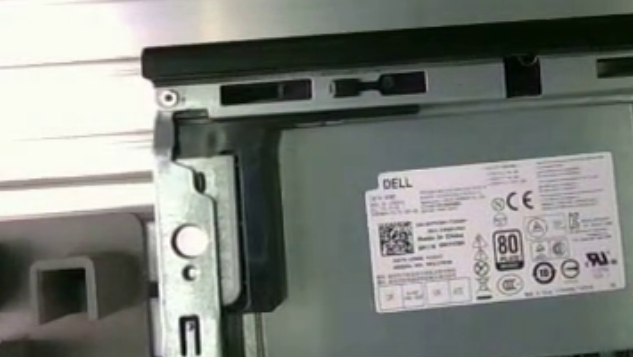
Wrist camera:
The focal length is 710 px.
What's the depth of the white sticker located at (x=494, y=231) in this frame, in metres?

~0.217 m

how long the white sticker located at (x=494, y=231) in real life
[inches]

~3.0 in

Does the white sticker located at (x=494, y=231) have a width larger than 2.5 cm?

yep

